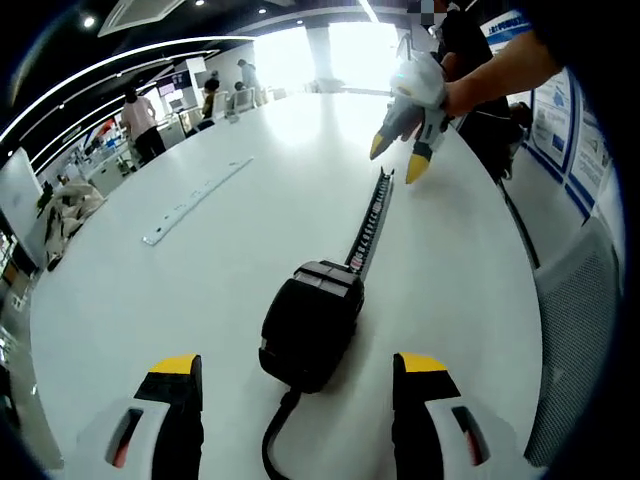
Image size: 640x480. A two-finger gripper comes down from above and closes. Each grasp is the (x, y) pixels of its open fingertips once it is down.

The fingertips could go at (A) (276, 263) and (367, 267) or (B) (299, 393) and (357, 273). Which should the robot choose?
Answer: B

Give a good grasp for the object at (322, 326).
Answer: [[251, 327], [380, 318]]

